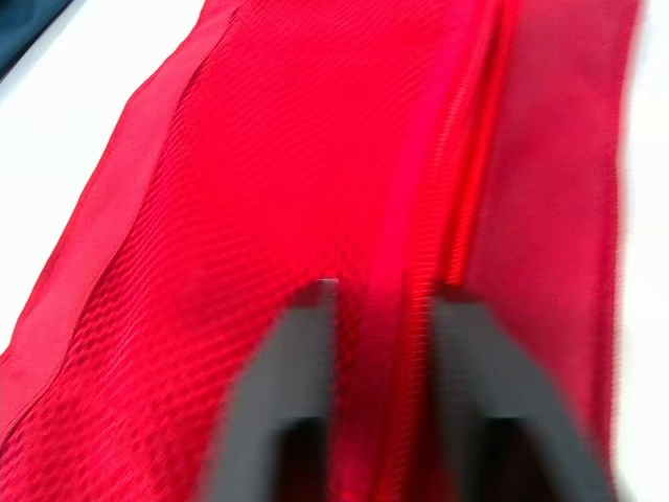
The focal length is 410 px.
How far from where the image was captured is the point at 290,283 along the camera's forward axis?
0.341ft

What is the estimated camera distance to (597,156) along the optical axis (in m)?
0.112

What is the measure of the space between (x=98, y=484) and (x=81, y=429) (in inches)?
0.60

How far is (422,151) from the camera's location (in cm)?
11.2

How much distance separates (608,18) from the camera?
129mm

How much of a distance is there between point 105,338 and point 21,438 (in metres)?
0.031

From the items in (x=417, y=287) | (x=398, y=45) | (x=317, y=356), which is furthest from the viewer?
(x=398, y=45)

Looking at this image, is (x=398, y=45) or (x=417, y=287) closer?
(x=417, y=287)

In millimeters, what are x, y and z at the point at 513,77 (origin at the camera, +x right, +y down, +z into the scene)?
(54, -53, 124)

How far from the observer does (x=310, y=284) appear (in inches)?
3.76

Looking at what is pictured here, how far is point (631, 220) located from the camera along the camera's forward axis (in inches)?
4.39

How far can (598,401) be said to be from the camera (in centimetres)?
8.8

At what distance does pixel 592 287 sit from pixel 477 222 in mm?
31

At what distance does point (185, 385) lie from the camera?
98 millimetres

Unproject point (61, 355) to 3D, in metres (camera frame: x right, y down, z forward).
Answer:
(-0.078, 0.029, 0.117)

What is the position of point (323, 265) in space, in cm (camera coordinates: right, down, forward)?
(-0.3, 0.3, 10.3)

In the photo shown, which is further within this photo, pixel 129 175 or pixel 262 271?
pixel 129 175

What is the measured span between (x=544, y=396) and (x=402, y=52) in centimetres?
11.0

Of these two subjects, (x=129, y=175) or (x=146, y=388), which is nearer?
(x=146, y=388)

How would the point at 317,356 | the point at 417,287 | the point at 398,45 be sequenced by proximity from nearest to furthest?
the point at 317,356
the point at 417,287
the point at 398,45

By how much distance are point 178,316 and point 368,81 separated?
90 millimetres

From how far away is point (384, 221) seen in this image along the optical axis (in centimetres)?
10.4

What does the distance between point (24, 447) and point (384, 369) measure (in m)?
0.095
